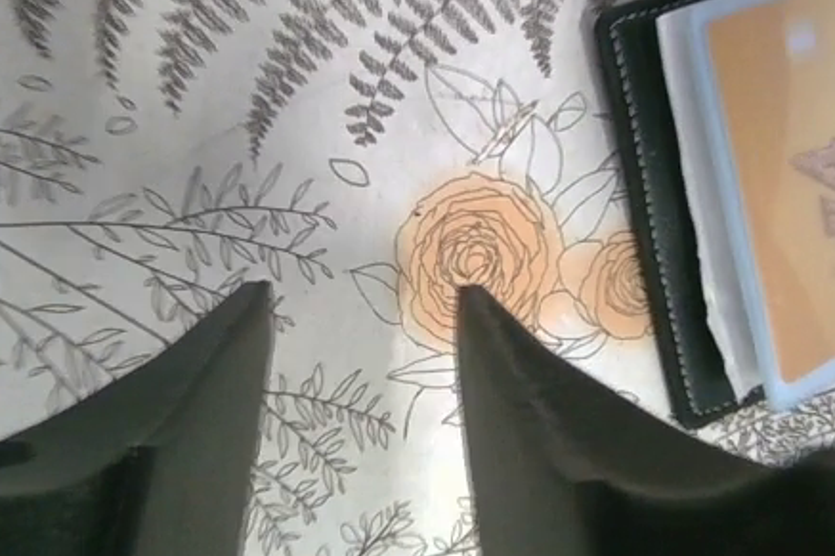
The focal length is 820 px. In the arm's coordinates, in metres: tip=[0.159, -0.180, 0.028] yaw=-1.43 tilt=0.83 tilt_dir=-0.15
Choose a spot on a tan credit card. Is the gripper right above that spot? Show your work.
Tan credit card: pixel (797, 48)
Where the gripper would land: (333, 280)
Error right in the image ~ 0.104 m
Error up in the image ~ 0.049 m
Image right, in the arm's axes = (cos(yaw), sin(yaw)) = (cos(-1.43), sin(-1.43)) = (0.140, -0.990)
Image up, in the arm's axes = (-sin(yaw), cos(yaw)) = (0.990, 0.140)
Move = error right * image right + error up * image up = 0.104 * (0.140, -0.990) + 0.049 * (0.990, 0.140) = (0.063, -0.096) m
New position = tip + move = (0.159, -0.180) + (0.063, -0.096) = (0.222, -0.276) m
Length of the move = sqrt(0.063**2 + (-0.096)**2) = 0.115 m
Lined up (within 0.02 m)? 0.115 >= 0.02, so no
